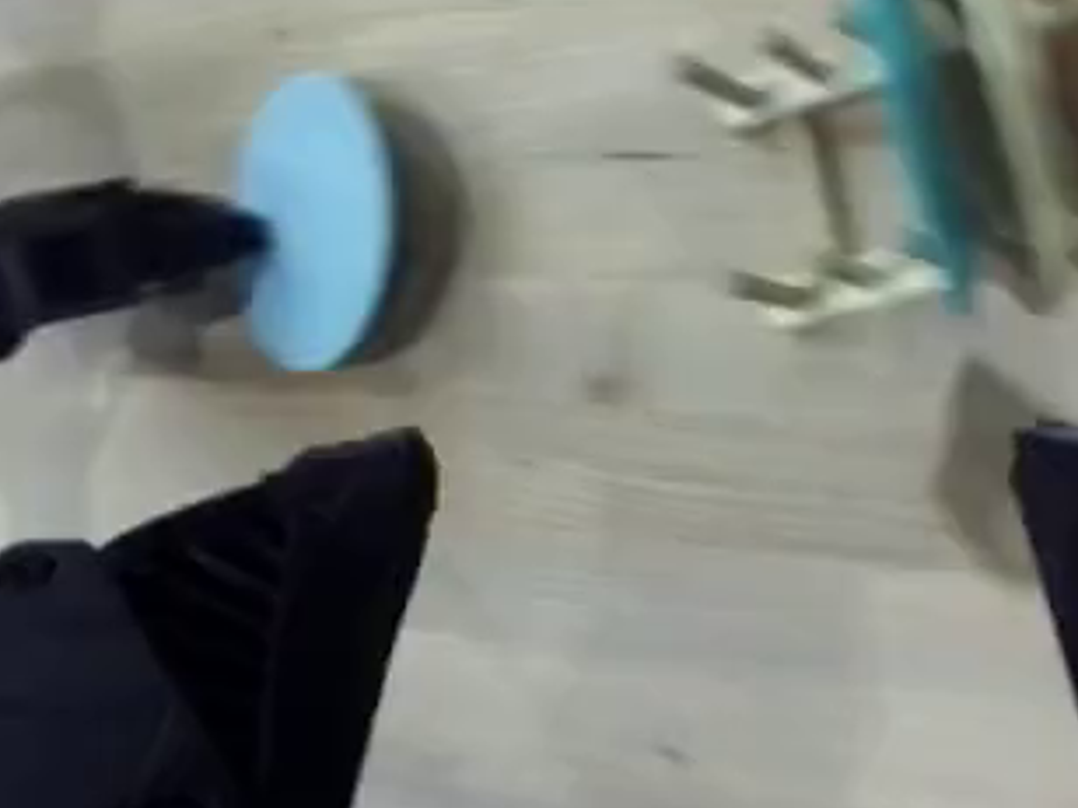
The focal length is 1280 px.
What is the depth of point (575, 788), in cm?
46.9
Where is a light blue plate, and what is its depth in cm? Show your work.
Location: (316, 155)
Edge pixels: (316, 75), (316, 369)
Span in pixels = 369 - 75 = 294 px
Real span ~ 11.4 cm
Distance = focal length * real span / span in pixels = 1280 * 11.4 / 294 = 49.6 cm
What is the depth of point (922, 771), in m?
0.415
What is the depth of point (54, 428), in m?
0.584
